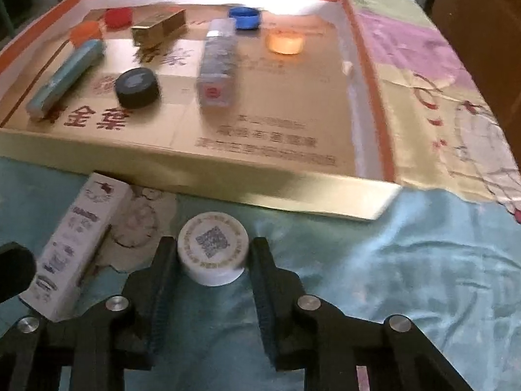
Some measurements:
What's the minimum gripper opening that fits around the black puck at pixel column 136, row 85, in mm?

27 millimeters.

